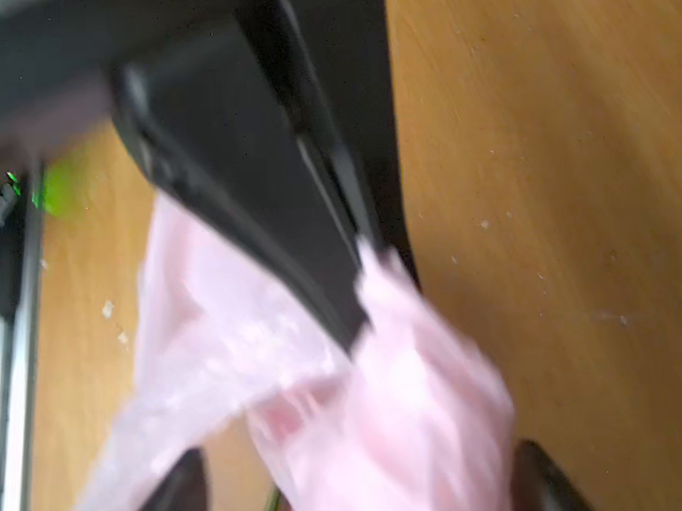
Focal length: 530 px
Measured from the camera, the bunched handle at <399, 441> is 3 inches away.
Comparing pixel <666, 272> with pixel <127, 5>, the nearer to the camera is pixel <127, 5>.
The depth at pixel <407, 314> is 3 inches.
In this image, the depth of pixel <358, 240> is roughly 4 inches.
The picture puts pixel <559, 189> at a depth of 16 inches.
